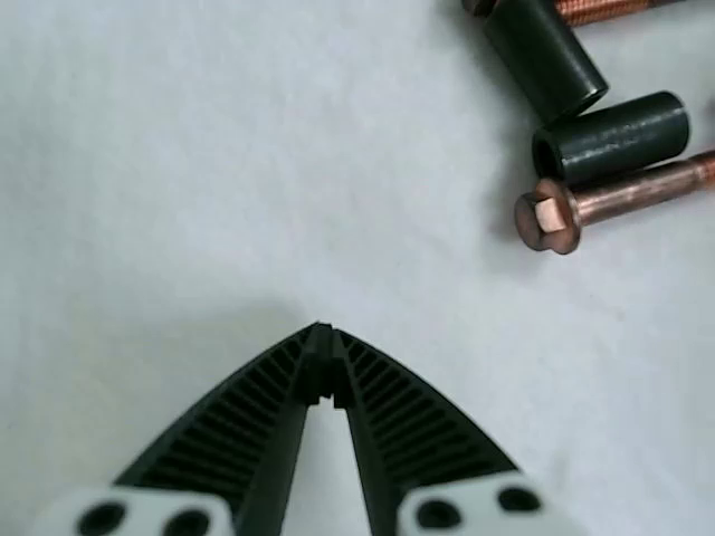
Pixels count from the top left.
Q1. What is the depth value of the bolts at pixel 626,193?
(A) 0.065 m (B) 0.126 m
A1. (B) 0.126 m

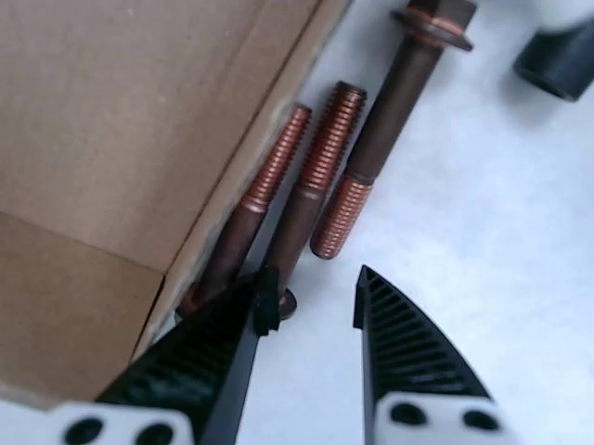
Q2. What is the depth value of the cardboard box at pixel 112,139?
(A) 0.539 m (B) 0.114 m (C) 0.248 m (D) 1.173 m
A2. (B) 0.114 m

